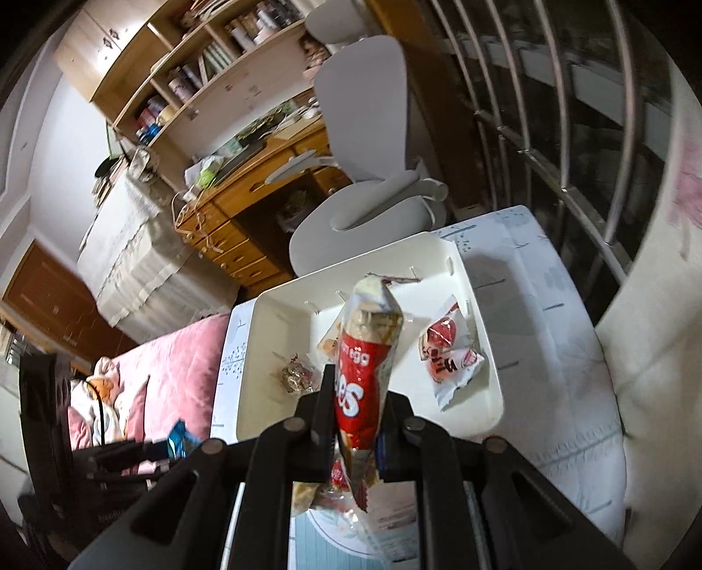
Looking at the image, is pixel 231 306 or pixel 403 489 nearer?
pixel 403 489

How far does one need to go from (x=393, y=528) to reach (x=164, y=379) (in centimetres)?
103.5

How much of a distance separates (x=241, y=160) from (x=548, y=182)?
124.6 cm

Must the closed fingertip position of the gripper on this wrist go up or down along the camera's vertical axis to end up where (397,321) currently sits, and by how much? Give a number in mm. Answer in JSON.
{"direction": "up", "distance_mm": 31}

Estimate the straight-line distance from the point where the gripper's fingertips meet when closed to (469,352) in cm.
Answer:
17.3

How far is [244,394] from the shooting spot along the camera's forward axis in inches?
13.13

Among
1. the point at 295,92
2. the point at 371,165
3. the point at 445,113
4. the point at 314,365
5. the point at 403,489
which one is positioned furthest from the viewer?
the point at 295,92

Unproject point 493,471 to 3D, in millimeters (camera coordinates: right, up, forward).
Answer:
(39, -47, 56)

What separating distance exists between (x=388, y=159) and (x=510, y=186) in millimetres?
338

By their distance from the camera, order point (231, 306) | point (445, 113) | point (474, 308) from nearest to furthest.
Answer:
point (474, 308)
point (445, 113)
point (231, 306)

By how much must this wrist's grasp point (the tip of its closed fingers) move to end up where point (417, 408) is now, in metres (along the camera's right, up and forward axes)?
(0.080, -0.095, 0.177)

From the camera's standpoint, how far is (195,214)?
1.169m

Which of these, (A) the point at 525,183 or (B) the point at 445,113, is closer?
(A) the point at 525,183

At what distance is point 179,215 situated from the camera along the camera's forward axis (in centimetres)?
122.7

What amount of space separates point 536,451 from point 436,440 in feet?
0.855

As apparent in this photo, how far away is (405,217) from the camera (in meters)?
0.777

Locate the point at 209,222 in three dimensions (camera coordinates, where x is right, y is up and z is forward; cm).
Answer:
(-74.0, 41.4, 122.7)

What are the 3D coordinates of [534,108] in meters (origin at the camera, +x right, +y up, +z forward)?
(0.284, 0.301, 0.263)

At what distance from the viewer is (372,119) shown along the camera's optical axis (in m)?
0.619

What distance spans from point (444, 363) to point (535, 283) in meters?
0.186

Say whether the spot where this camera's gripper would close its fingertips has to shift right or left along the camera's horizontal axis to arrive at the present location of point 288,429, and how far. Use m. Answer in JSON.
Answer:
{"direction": "left", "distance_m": 0.021}

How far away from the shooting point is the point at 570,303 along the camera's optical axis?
0.886 feet

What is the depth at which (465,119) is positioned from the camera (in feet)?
2.004

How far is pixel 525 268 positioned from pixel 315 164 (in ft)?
2.910

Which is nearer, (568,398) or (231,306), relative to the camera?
(568,398)

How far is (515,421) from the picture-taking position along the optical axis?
242 mm

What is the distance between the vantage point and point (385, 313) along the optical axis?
0.073m
